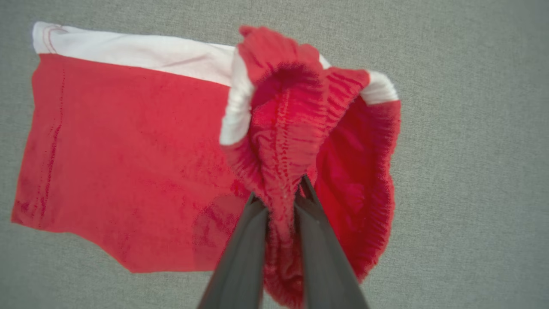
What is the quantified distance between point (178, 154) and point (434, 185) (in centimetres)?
22.8

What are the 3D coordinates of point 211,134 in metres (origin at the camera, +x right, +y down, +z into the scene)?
(-0.051, -0.015, 0.171)

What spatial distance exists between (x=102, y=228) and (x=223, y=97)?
145 millimetres

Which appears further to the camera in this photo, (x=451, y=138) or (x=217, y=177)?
(x=451, y=138)

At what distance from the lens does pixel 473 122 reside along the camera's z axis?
198 mm

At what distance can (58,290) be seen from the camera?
171 mm

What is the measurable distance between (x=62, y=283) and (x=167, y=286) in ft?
0.30

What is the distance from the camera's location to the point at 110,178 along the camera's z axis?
0.17 m

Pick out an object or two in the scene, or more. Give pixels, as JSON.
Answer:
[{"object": "gathered red waistband", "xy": [283, 142]}]

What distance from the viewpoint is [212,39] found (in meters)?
0.17

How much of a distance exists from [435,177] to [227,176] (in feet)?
0.62

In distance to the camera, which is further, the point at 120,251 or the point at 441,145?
the point at 441,145

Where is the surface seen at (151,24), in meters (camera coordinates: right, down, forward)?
(-0.102, -0.107, 0.171)

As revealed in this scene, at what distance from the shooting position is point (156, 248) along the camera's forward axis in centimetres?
17.1

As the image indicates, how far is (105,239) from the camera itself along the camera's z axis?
6.62 inches

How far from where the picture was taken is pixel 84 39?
155 mm

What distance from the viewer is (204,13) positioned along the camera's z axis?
17.5cm
